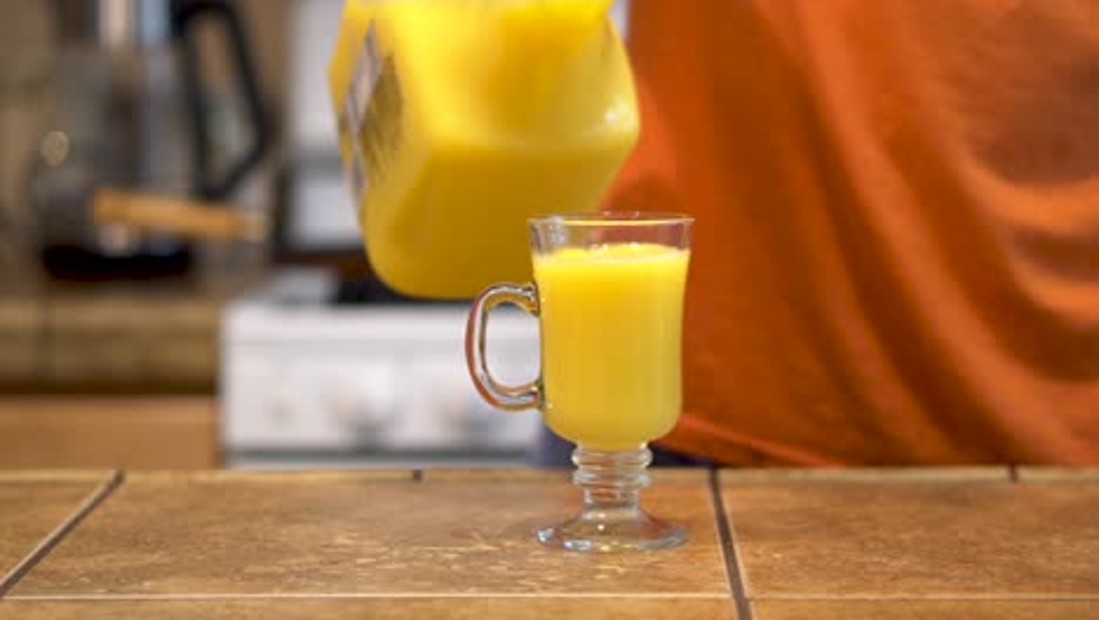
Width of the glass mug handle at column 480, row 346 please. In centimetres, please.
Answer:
Approximately 3.5 cm.
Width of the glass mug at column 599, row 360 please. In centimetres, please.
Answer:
Approximately 9.3 cm.
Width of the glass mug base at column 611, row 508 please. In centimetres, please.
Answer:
Approximately 5.6 cm.
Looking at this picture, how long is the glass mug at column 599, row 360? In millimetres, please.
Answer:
Approximately 148 mm.
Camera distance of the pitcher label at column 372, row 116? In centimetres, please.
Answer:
Approximately 135.3 cm.
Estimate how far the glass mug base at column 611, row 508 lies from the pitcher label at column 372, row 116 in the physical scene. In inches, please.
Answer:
Approximately 8.8 in.
